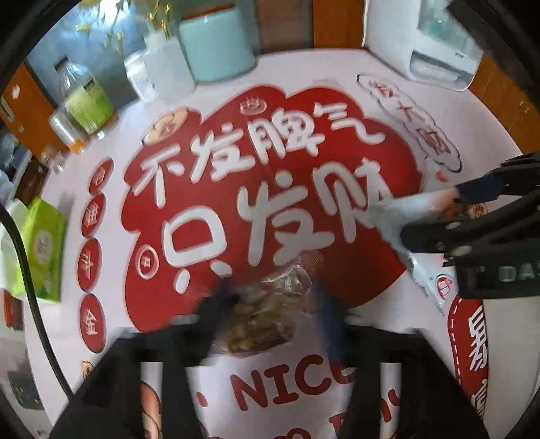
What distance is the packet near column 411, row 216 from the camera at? Approximately 10.5 cm.
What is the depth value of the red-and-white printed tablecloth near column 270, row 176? Somewhere near 18.0 cm.
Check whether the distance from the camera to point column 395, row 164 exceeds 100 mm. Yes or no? yes
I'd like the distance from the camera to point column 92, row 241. Its depth is about 17.8 cm.
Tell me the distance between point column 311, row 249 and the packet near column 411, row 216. About 7.5 cm apart.
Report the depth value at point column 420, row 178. Roughly 16.3 cm from the viewpoint.
